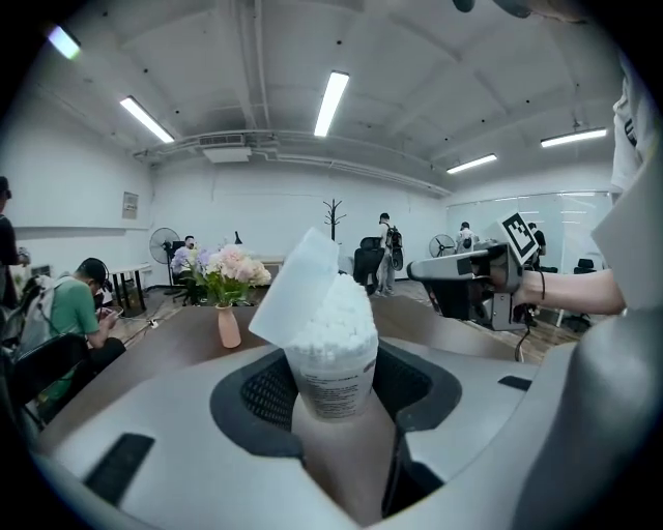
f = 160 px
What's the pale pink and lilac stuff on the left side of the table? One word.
Flowers
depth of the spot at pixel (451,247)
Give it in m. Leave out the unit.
3.72
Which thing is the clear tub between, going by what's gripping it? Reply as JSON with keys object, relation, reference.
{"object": "clear tub", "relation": "between", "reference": "black gripper pads"}
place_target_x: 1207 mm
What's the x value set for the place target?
The place target x is set to 1207 mm.
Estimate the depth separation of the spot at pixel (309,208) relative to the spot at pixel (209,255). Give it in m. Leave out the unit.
2.89
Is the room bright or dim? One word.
Bright
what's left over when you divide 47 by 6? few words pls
A remainder of 5
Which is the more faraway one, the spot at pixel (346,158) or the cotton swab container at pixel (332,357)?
spot at pixel (346,158)
